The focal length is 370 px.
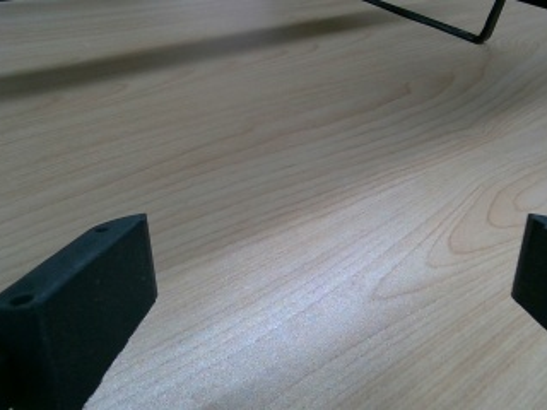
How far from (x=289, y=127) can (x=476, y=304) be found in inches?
6.22

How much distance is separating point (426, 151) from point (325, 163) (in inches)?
2.78

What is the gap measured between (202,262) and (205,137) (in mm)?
102

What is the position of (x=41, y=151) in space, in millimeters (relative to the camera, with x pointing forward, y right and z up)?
(226, -137, 32)

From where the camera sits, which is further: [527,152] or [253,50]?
[253,50]

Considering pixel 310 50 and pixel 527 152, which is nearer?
pixel 527 152

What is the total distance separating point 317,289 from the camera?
159 mm

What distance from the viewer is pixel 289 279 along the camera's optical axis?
0.162 meters

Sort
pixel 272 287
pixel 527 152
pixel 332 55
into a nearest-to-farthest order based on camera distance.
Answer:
pixel 272 287 → pixel 527 152 → pixel 332 55

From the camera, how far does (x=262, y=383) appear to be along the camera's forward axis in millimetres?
130

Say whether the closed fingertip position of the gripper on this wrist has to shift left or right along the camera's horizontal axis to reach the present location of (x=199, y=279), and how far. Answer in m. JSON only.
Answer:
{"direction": "left", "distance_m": 0.049}

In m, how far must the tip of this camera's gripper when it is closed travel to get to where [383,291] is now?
0.064

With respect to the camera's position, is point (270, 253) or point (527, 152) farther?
point (527, 152)

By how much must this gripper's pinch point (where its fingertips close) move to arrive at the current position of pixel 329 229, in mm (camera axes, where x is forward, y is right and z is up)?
(72, 11, -6)

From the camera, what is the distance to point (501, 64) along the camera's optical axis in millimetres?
353

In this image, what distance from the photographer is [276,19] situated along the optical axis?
431mm

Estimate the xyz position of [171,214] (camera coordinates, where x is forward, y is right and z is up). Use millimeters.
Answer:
(190, -51, -5)

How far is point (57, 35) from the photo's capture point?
37.2 cm

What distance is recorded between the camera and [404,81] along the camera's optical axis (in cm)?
31.4

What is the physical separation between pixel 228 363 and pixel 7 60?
0.333m

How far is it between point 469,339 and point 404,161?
4.65 inches

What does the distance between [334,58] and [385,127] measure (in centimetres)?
12.2

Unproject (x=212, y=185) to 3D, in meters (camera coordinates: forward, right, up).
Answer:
(0.207, -0.033, 0.011)

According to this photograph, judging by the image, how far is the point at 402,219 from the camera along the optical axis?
0.191 meters

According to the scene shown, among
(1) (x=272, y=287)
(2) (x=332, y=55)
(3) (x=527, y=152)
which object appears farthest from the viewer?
(2) (x=332, y=55)

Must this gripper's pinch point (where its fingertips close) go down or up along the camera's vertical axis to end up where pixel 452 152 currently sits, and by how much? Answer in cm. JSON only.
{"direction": "up", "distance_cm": 4.1}

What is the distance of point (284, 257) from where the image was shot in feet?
0.561
